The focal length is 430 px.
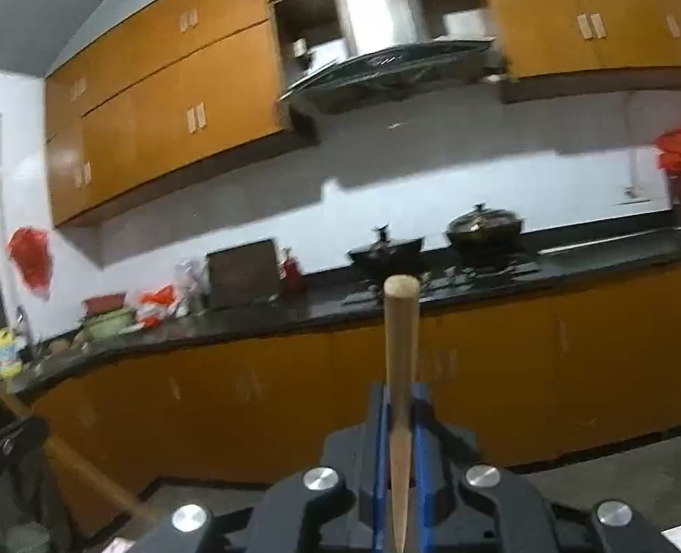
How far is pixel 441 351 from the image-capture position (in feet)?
4.604

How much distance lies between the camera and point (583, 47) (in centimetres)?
127.9

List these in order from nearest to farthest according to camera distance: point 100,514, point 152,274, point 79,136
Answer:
point 100,514, point 79,136, point 152,274

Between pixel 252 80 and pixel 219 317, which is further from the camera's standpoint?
pixel 219 317

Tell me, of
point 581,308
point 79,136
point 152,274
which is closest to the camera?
point 581,308

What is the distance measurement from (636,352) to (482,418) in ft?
2.001

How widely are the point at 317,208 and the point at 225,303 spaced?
2.262ft

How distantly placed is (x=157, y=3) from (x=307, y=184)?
131.5 centimetres

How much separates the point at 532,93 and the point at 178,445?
89.53 inches

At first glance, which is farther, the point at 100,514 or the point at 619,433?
the point at 100,514

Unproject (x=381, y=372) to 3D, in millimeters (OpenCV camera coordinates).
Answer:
(142, 338, 1473)

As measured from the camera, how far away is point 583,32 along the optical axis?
126.6 centimetres

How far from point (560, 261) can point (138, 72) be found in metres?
2.141

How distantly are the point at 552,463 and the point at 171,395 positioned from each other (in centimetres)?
162.9

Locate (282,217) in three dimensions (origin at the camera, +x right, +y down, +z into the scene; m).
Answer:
(-0.292, -0.295, 2.107)

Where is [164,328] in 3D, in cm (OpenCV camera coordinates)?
(-89.5, 25.0, 201.9)

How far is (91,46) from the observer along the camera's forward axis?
1.889 m

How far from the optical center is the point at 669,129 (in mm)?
1508

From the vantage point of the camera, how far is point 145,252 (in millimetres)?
2388

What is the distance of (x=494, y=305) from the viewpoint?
4.374 feet

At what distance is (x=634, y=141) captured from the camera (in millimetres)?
1578

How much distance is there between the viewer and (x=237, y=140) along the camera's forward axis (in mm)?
1715
